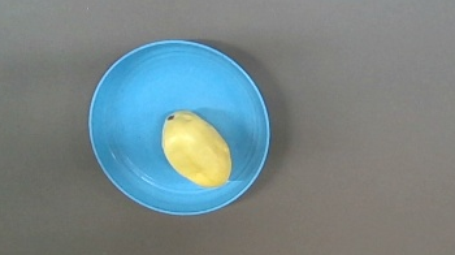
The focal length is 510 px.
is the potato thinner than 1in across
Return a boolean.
false
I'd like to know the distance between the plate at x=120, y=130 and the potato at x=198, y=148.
4.4in
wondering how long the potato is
3.3in
